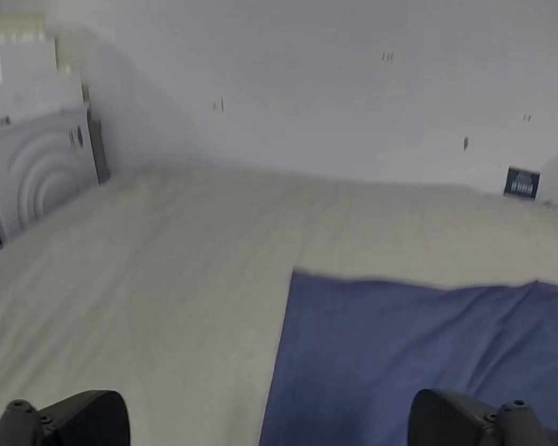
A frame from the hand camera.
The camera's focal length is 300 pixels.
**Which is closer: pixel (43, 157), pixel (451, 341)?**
Pixel (451, 341) is the nearer one.

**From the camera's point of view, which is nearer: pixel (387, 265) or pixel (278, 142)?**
Pixel (387, 265) is the nearer one.

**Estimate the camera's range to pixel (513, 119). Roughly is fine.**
937 mm or so.

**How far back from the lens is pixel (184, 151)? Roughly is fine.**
Looks like 1264 mm.

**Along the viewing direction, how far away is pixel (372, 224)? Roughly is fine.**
Estimated at 730 mm.

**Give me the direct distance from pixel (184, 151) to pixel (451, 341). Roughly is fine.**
Approximately 1211 mm.

